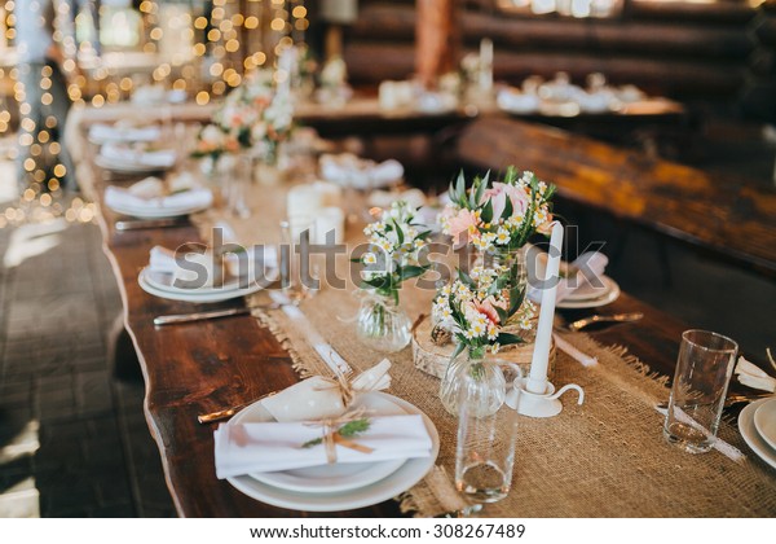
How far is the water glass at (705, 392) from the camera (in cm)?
125.2
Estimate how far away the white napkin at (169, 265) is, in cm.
187.4
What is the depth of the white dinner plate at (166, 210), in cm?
242.4
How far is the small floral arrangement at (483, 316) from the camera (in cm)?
123.0
